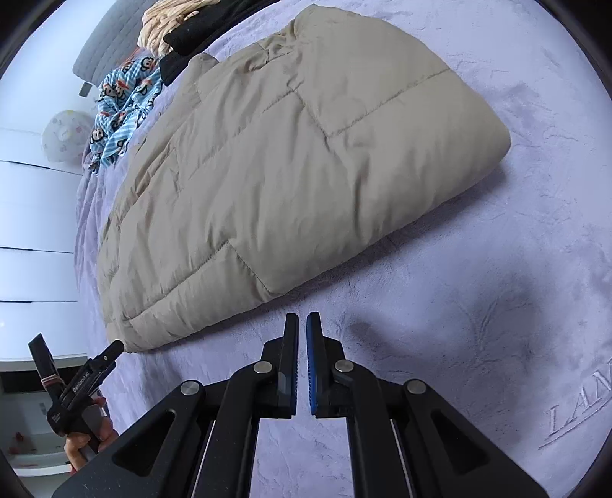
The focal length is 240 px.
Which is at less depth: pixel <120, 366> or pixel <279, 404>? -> pixel <279, 404>
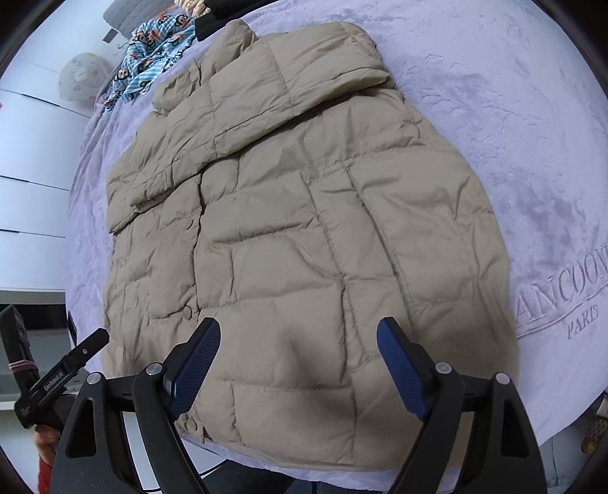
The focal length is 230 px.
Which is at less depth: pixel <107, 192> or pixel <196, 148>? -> pixel <196, 148>
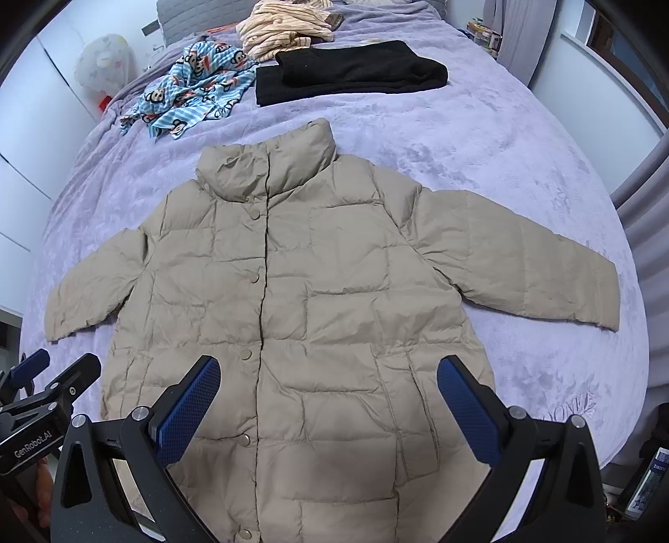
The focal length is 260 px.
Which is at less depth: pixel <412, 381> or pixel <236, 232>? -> pixel <412, 381>
